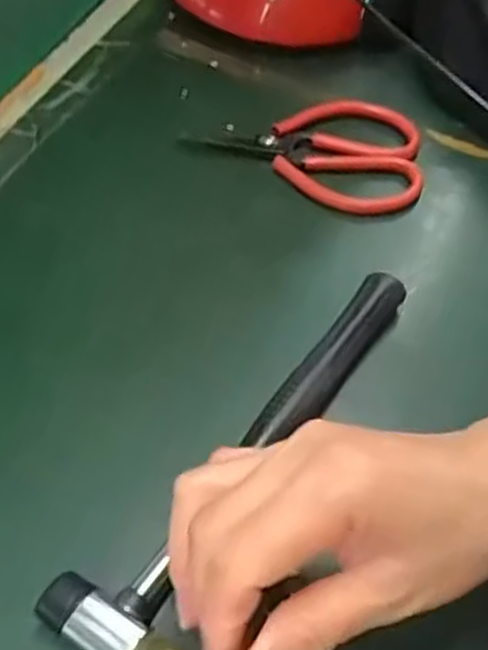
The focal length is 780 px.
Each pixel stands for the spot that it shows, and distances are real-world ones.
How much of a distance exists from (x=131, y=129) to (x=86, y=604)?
0.299m

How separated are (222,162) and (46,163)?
0.349 ft

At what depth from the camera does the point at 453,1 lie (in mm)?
493

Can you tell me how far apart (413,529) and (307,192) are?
10.89 inches

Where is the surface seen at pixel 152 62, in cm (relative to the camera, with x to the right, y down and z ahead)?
(-6.2, -18.2, 54.9)

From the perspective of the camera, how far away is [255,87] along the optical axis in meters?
0.536

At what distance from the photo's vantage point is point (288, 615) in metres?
0.250

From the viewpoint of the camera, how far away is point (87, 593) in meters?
0.318

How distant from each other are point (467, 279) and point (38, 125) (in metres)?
0.283

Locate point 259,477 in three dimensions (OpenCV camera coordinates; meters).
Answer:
(0.005, 0.049, 0.251)

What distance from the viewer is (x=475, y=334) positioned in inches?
19.17

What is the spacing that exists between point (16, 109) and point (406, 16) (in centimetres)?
25.9

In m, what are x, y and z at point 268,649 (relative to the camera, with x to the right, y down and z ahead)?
(0.008, 0.104, 0.248)

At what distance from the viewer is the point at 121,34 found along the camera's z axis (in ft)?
1.808

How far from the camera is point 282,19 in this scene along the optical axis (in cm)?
55.4

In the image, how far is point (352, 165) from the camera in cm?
48.1

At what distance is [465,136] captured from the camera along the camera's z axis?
0.501 m

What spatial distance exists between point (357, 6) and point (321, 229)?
160 millimetres
